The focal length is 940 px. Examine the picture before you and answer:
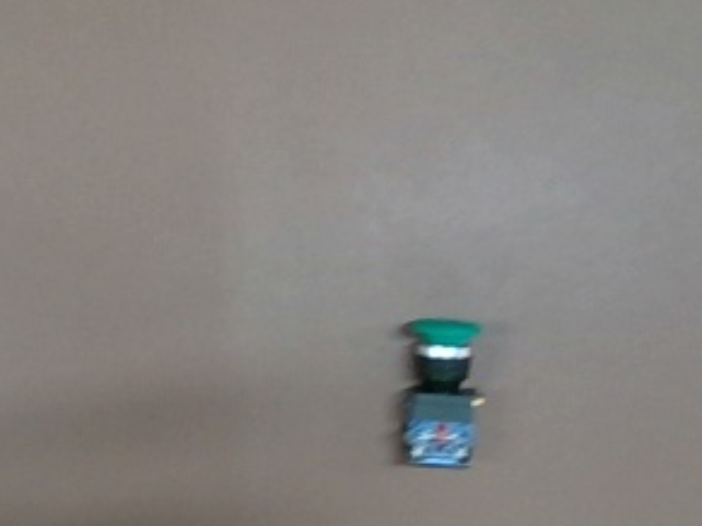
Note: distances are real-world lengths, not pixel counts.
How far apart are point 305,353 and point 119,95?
0.18 metres

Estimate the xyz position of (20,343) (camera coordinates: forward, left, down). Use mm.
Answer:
(520, 190, 46)

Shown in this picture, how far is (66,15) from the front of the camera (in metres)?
0.53

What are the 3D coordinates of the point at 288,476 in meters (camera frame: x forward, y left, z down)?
(0.523, 0.036, 0.122)

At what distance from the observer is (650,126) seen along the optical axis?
0.54 meters

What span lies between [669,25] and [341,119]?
0.19 metres

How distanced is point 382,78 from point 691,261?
0.652 ft

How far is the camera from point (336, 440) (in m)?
0.53

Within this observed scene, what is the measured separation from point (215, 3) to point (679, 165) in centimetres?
27.1

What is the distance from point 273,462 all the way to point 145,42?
24.7cm

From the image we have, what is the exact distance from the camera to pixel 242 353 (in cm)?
52.4

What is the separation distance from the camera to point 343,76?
0.53m

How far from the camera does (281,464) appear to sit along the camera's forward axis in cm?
52.3

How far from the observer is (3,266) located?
20.49 inches

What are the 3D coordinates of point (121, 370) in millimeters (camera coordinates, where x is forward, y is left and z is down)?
(521, 131, 61)

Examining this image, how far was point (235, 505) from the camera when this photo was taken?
0.52m

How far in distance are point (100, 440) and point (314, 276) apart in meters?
0.15

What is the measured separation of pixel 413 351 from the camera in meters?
0.53
